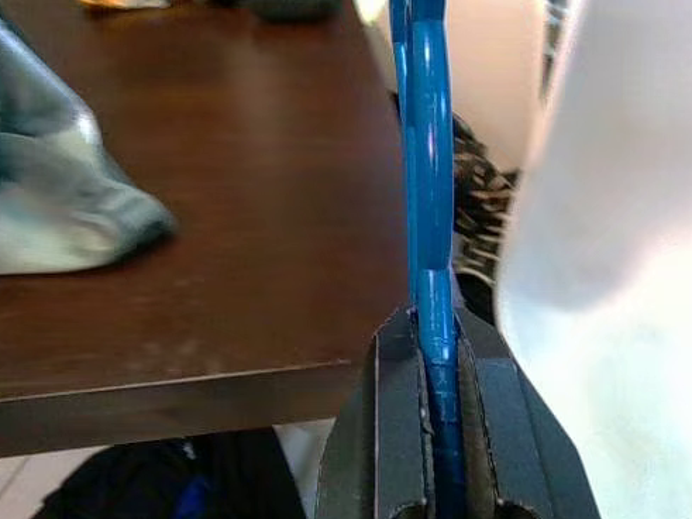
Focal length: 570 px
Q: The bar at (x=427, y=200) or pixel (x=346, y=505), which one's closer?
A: pixel (x=346, y=505)
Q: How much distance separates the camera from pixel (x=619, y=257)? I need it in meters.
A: about 0.756 m
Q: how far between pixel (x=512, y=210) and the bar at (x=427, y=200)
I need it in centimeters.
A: about 60.4 cm
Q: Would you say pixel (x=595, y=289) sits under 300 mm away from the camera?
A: no
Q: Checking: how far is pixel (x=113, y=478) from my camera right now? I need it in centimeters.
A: about 92.1 cm
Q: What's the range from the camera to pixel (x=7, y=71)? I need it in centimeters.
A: about 38.1 cm
